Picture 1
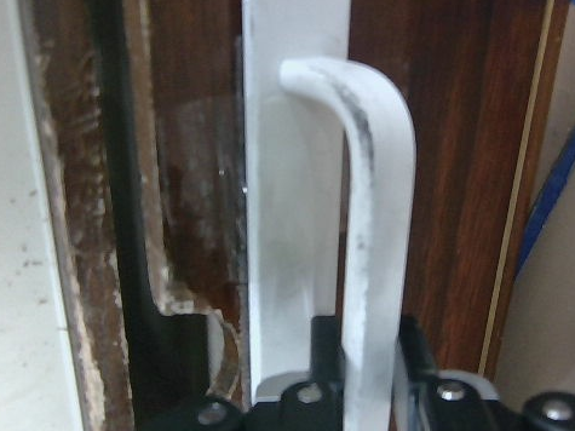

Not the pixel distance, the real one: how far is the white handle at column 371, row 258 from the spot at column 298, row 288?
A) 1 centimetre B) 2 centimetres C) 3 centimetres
C) 3 centimetres
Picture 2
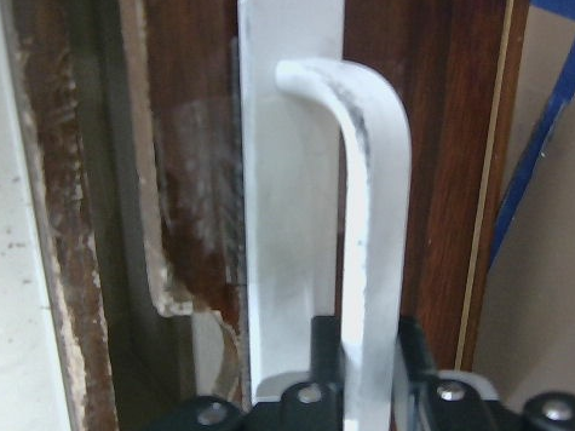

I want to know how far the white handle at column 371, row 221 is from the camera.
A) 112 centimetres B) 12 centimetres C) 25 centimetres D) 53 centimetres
B) 12 centimetres
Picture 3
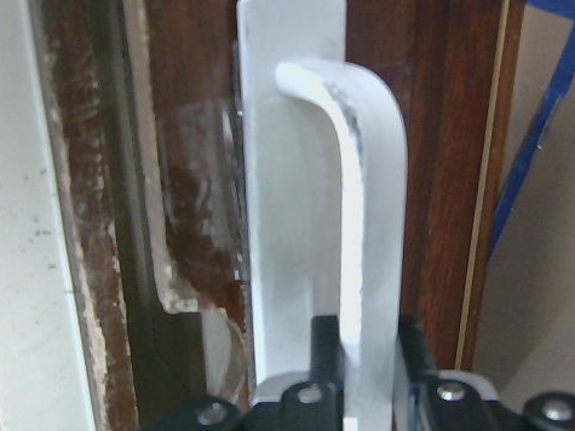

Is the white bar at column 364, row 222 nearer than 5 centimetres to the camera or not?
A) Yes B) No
B) No
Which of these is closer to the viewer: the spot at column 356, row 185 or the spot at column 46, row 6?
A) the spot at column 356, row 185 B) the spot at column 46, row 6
A) the spot at column 356, row 185
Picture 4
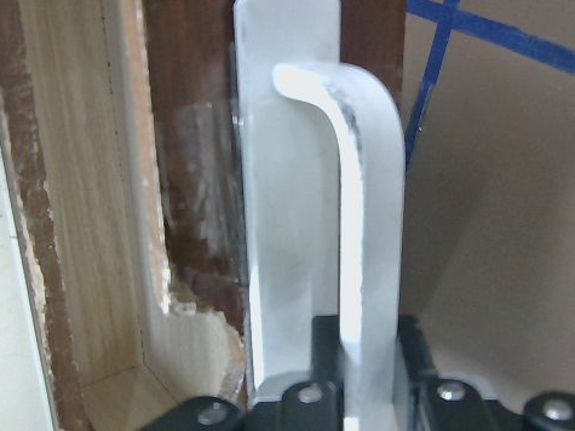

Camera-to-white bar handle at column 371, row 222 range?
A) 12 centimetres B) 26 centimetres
A) 12 centimetres
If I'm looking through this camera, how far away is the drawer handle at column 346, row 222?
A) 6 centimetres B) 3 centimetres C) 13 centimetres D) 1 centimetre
C) 13 centimetres
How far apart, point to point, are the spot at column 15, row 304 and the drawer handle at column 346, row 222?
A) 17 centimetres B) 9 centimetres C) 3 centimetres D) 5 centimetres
A) 17 centimetres
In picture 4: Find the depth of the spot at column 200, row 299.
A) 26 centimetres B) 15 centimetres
B) 15 centimetres
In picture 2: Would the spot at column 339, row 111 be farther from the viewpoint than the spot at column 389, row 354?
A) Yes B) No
B) No
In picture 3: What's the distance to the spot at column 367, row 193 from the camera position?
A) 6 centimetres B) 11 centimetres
B) 11 centimetres
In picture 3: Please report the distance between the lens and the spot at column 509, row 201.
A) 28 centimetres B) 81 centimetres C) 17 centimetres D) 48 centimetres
A) 28 centimetres
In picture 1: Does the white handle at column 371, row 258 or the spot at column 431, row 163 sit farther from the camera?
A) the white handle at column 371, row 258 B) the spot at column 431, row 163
B) the spot at column 431, row 163
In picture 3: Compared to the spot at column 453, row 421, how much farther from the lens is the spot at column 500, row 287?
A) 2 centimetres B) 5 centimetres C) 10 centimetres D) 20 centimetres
D) 20 centimetres
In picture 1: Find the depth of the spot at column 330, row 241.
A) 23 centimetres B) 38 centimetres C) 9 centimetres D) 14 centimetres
D) 14 centimetres
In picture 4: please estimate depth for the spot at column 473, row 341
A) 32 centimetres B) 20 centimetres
A) 32 centimetres
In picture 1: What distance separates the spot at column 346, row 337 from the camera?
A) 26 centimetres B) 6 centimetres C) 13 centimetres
C) 13 centimetres
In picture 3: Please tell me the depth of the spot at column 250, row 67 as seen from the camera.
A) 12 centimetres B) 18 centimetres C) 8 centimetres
A) 12 centimetres
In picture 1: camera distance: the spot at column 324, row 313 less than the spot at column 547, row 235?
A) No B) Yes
B) Yes
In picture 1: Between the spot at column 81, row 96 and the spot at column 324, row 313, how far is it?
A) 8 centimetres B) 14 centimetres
A) 8 centimetres
